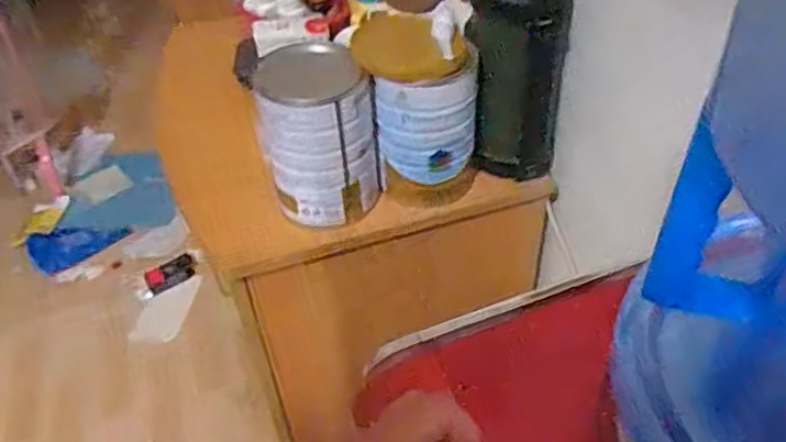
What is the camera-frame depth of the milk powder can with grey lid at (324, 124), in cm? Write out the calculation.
Opposite edges: (305, 41), (329, 229)
Physical size parallel to the image plane ~ 22.4 cm
Size in the image = sqrt((329 - 305)**2 + (229 - 41)**2) = 190 px
Focal length ~ 670 px
Distance from the camera = focal length * physical size / size in the image = 670 * 22.4 / 190 = 79.0 cm
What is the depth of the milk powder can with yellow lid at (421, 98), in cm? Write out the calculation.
Opposite edges: (392, 9), (444, 190)
Physical size parallel to the image plane ~ 23.2 cm
Size in the image = sqrt((444 - 392)**2 + (190 - 9)**2) = 188 px
Distance from the camera = focal length * physical size / size in the image = 670 * 23.2 / 188 = 82.7 cm
